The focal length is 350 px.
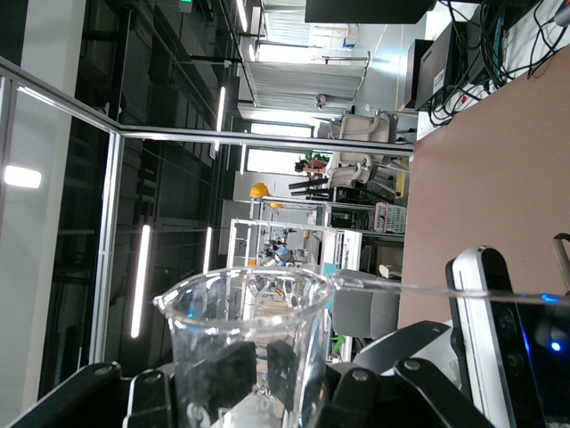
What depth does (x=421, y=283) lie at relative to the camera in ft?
3.647

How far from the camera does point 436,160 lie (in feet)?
3.524

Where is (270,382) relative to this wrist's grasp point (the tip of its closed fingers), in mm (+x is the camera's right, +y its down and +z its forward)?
(6, -13, -68)

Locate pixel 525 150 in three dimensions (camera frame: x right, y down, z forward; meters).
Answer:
(0.457, -0.125, 0.655)

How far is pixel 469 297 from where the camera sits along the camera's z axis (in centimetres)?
18.2

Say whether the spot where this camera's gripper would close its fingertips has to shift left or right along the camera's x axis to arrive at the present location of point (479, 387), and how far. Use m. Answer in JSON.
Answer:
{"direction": "right", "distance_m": 0.110}

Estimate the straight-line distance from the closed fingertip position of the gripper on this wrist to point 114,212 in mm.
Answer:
1331

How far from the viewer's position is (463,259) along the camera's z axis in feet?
0.680

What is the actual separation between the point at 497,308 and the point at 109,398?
0.590ft

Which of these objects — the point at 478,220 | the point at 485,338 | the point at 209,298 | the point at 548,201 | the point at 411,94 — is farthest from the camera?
the point at 411,94

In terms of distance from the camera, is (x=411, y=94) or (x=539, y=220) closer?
(x=539, y=220)

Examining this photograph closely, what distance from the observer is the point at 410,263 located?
48.53 inches

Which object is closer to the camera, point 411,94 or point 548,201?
point 548,201

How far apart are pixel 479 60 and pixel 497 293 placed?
0.832m

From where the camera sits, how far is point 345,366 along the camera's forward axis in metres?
0.117

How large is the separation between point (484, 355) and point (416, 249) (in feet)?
3.501

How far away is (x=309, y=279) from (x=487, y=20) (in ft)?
2.953

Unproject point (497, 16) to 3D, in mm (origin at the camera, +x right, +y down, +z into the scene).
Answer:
(455, -430, 738)

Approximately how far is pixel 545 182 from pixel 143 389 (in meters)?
0.705

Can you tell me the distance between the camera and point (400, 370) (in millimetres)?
101

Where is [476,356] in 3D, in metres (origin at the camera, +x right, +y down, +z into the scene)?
(0.101, 0.075, 0.181)

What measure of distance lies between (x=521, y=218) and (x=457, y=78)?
46.3 centimetres

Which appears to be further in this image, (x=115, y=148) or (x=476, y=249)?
(x=115, y=148)

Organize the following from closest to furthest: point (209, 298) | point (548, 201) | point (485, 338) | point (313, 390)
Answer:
point (313, 390) → point (209, 298) → point (485, 338) → point (548, 201)

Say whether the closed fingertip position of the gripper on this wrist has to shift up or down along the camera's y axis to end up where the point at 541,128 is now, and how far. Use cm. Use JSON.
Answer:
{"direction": "up", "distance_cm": 21.6}

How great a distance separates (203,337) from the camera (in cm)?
9.2

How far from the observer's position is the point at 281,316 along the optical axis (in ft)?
0.313
